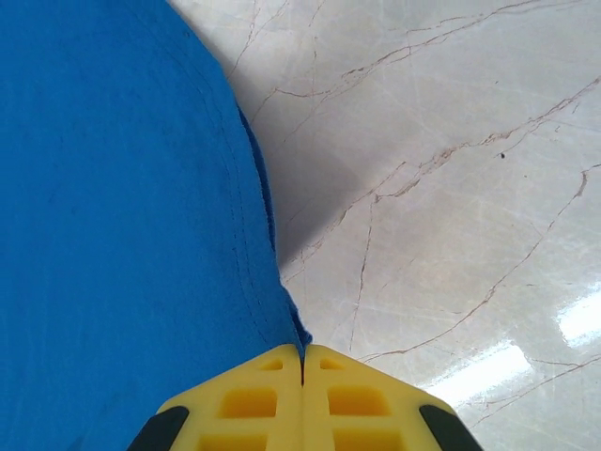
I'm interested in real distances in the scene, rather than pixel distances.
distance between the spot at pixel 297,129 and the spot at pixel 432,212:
71 millimetres
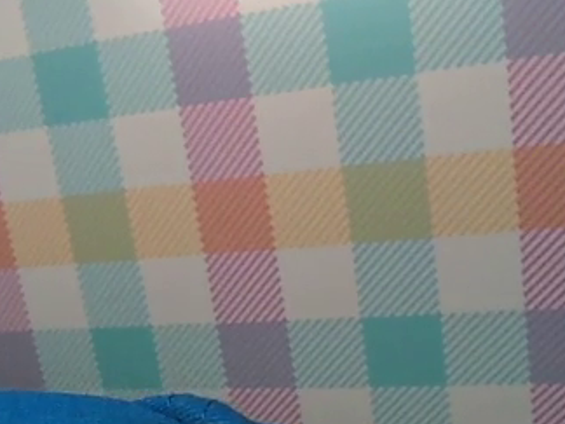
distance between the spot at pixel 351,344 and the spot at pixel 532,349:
195 millimetres
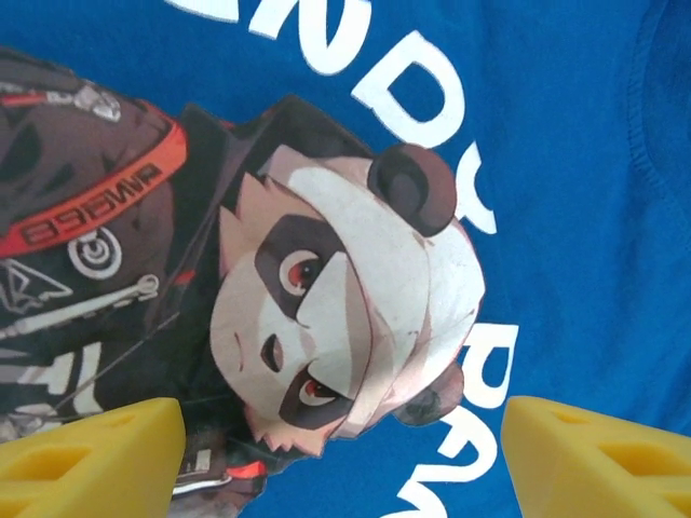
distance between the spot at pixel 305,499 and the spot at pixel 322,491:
6 millimetres
